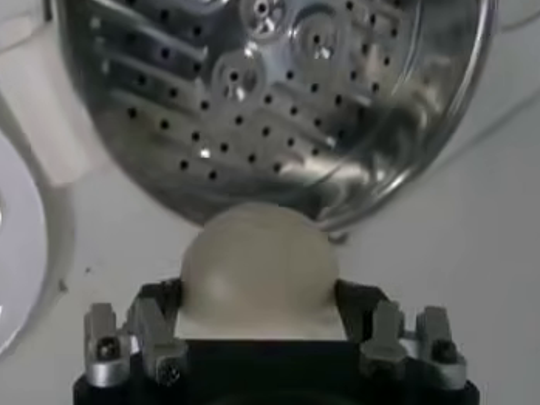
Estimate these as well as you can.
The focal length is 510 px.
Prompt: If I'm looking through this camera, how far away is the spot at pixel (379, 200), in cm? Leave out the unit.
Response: 37

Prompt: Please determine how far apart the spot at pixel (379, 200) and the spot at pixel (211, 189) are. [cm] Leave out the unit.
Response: 12

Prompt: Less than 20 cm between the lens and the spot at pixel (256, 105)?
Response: no

